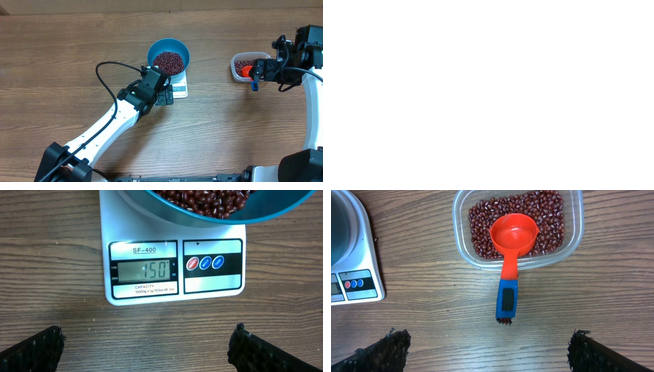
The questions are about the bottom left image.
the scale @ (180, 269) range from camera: 18.2cm
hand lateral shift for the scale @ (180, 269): 3.2cm to the right
